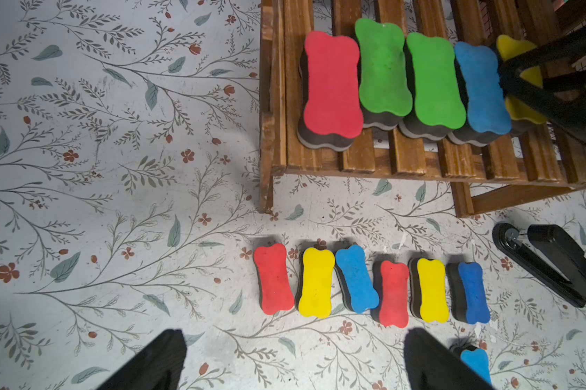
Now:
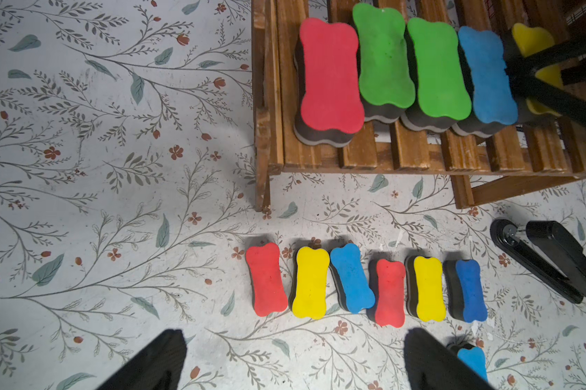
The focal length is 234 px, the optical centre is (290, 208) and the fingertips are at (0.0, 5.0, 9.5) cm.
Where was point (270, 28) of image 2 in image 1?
[277, 39]
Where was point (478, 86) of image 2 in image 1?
[472, 97]
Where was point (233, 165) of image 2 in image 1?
[242, 168]
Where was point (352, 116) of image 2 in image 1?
[352, 122]
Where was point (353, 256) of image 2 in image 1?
[357, 257]
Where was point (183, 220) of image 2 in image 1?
[194, 220]
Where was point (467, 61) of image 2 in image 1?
[462, 74]
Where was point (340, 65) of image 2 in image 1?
[342, 74]
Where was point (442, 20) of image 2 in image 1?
[440, 35]
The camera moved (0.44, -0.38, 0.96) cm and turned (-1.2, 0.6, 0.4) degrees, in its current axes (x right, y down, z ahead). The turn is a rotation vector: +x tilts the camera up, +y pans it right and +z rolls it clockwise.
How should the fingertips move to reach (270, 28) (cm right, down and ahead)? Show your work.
In image 1: (277, 39)
Lens distortion: small
Without the rotation = (277, 39) rotated by (1.2, -0.6, -0.4) degrees = (273, 31)
Parallax in x = 273 - 270 = 3 px, too small to triangulate
Depth ≈ 15.9 cm
Right of the camera ≈ -1.4 cm
Down from the camera ≈ -11.5 cm
Offset = (right, down, depth) - fingertips = (-1.4, -11.5, 15.9) - (0.0, 5.0, 9.5) = (-1.4, -16.5, 6.4) cm
Would the fingertips close on that exact spot? no
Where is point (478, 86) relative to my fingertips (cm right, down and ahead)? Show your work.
In image 1: (472, 97)
Lens distortion: small
Without the rotation = (472, 97) rotated by (1.2, -0.6, -0.4) degrees = (469, 91)
Parallax in x = 469 - 478 = -9 px, too small to triangulate
Depth ≈ 15.7 cm
Right of the camera ≈ 12.6 cm
Down from the camera ≈ -7.7 cm
Offset = (right, down, depth) - fingertips = (12.6, -7.7, 15.7) - (0.0, 5.0, 9.5) = (12.6, -12.7, 6.2) cm
Would the fingertips close on that exact spot? no
